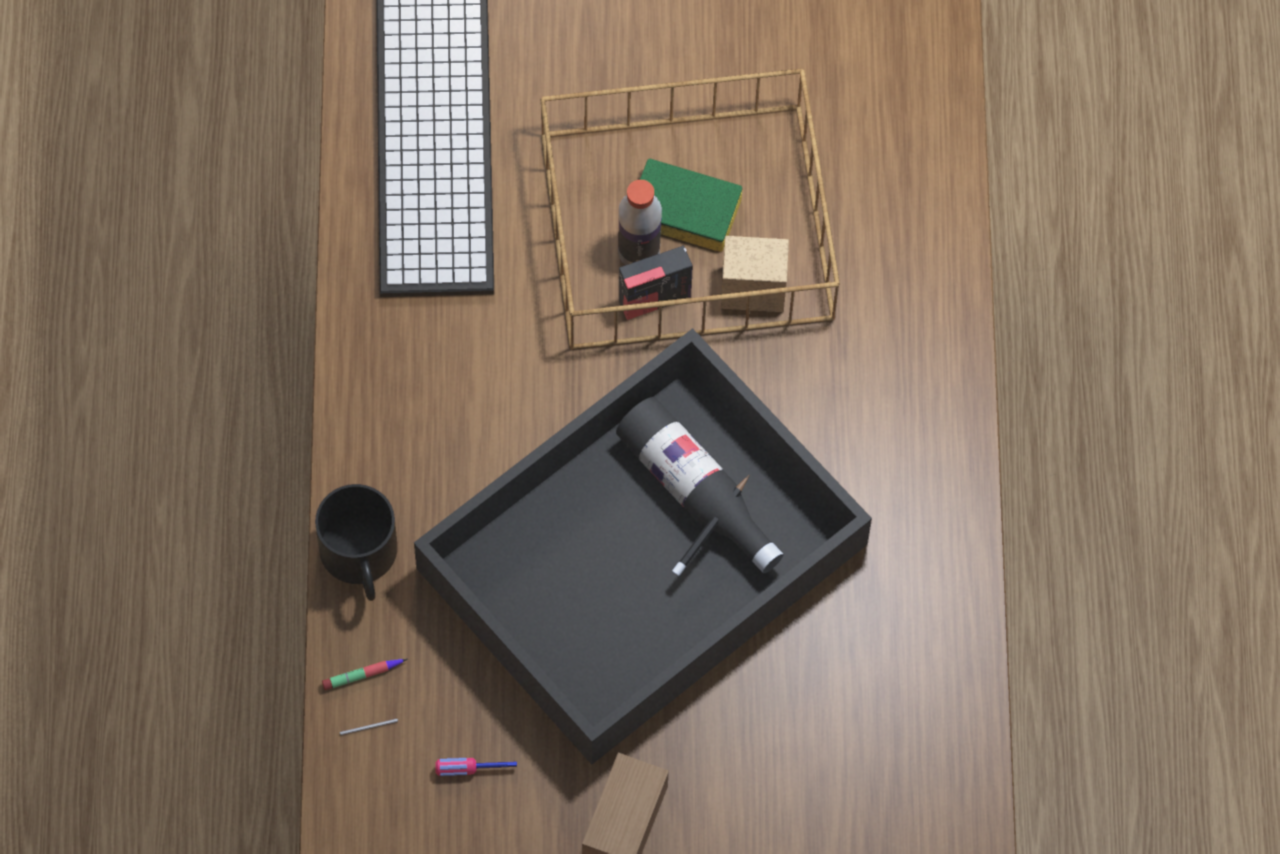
Prompt: Depth of the keyboard near <434, 148> from the viewer, in metres? Return JSON.
Response: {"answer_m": 4.94}

Prompt: Estimate the distance from the camera to the sponge near <693, 204>. In metres, please. Return JSON.
Response: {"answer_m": 4.89}

Prompt: What's the depth to point <401, 219>, in metres? Return JSON.
Response: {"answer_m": 4.90}

Prompt: Give me the range from the camera to point <92, 98>. In metres, please. Return JSON.
Response: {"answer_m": 5.88}

